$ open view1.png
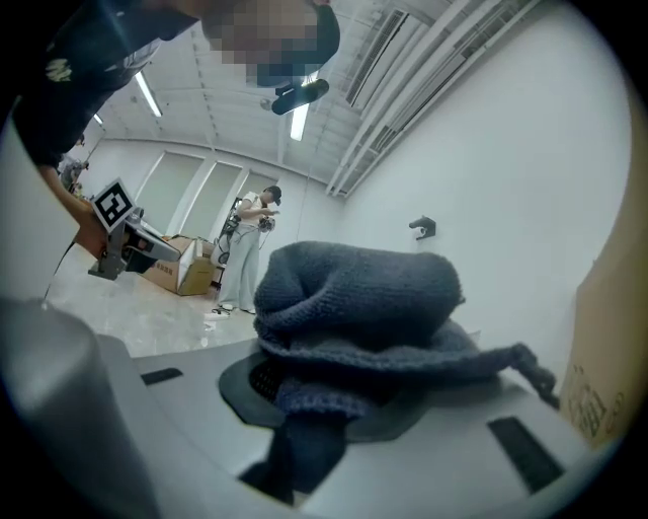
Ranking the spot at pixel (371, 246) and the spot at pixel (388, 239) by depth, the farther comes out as the spot at pixel (371, 246).
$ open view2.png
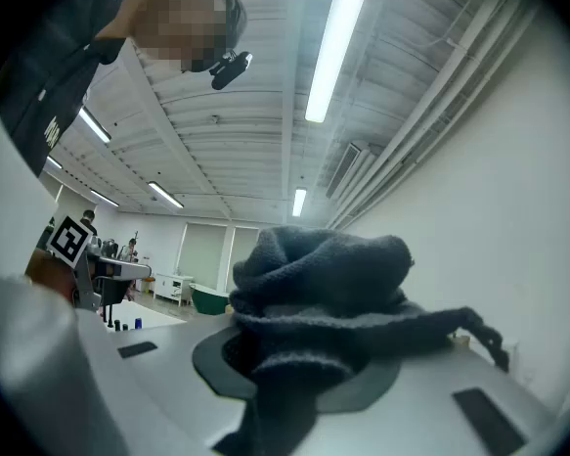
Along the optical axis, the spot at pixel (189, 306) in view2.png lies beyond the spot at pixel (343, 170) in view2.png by 1.53 metres.
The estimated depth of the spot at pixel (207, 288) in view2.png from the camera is 3.73 metres.
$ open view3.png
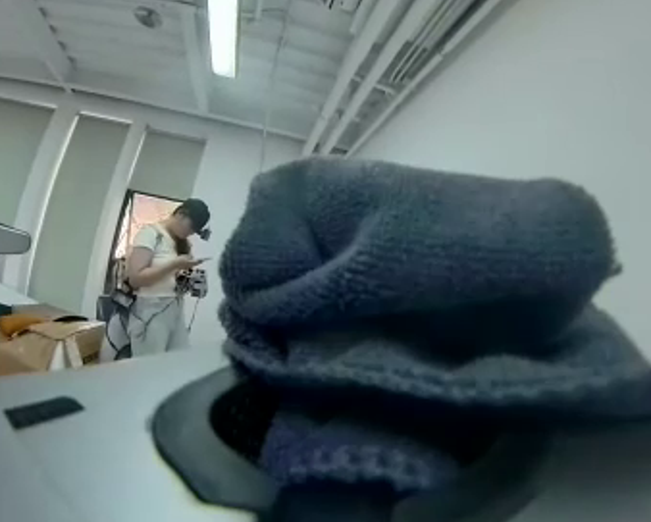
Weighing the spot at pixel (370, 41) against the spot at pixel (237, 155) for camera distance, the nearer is the spot at pixel (370, 41).
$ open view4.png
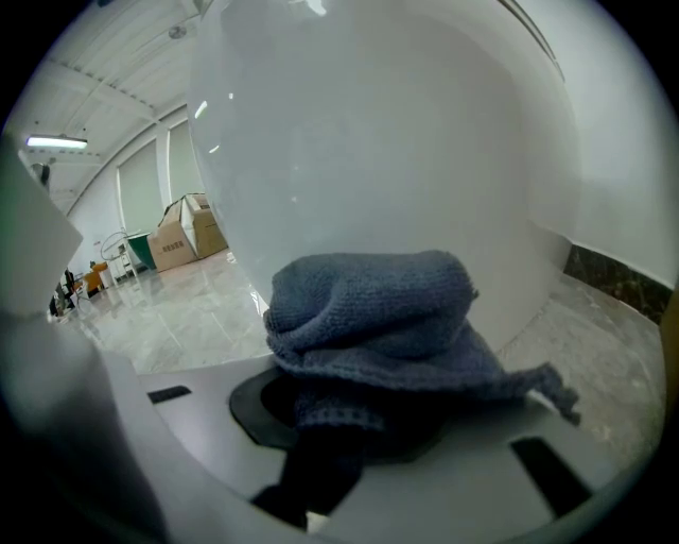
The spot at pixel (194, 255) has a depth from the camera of 1.23 metres.
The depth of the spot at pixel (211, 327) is 0.33 metres.
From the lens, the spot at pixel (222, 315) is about 0.38 metres away.
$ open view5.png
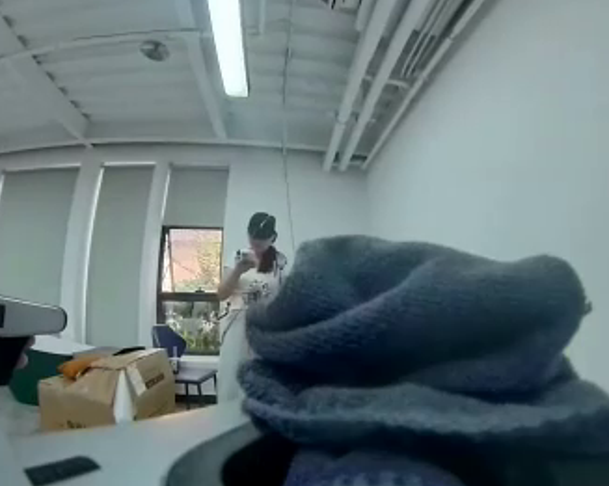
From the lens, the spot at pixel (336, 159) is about 3.09 metres away.
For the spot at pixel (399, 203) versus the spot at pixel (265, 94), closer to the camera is the spot at pixel (399, 203).
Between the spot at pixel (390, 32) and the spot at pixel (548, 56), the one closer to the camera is the spot at pixel (548, 56).
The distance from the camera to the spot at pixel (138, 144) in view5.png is 3.13 metres.
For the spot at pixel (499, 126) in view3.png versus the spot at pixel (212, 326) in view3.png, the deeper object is the spot at pixel (212, 326) in view3.png.
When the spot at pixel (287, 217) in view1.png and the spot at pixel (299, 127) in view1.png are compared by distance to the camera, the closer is the spot at pixel (299, 127) in view1.png.
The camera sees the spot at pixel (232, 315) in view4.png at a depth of 0.38 metres.
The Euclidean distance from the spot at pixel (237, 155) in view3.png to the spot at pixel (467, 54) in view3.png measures 2.40 metres.
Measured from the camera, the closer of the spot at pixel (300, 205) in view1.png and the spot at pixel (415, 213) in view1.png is the spot at pixel (415, 213) in view1.png.
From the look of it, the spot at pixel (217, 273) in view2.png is 4.06 metres from the camera.
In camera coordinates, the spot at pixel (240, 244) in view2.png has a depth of 4.38 metres.
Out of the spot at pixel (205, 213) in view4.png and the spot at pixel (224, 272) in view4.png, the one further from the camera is the spot at pixel (205, 213) in view4.png.
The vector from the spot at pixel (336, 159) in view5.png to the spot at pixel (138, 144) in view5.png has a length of 2.29 metres.
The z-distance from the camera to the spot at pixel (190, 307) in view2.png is 3.39 metres.
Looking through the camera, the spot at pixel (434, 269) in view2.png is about 1.02 metres away.
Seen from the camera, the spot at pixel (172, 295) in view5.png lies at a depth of 3.05 metres.
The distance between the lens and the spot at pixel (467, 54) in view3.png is 1.14 metres.
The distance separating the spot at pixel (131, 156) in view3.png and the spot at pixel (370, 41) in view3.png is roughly 2.66 metres.
